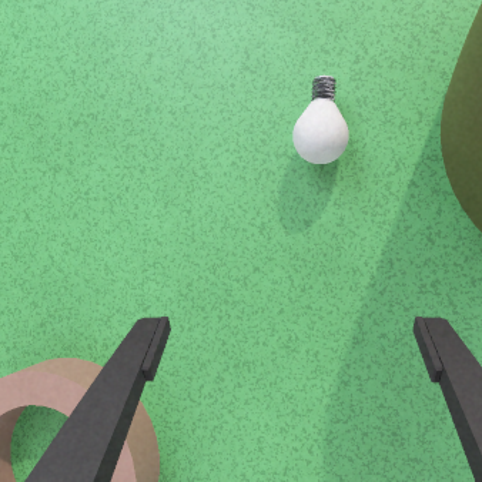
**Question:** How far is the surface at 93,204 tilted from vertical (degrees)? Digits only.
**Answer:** 90

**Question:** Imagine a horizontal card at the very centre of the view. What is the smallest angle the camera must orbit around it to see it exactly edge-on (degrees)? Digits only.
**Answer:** 74

